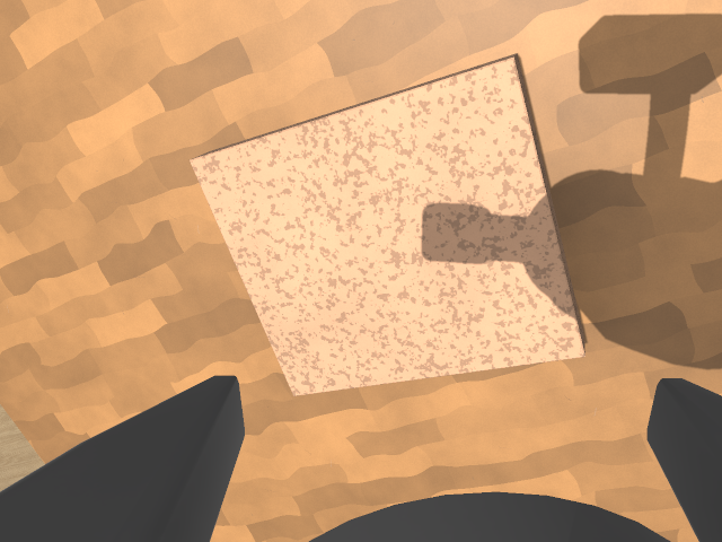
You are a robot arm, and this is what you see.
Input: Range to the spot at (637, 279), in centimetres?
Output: 32.1 cm
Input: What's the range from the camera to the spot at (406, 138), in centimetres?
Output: 30.4 cm
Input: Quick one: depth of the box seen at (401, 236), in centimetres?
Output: 32.8 cm
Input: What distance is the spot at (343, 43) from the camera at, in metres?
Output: 0.319 m
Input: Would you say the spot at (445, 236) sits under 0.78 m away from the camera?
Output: Yes
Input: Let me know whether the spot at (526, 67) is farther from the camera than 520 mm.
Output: No
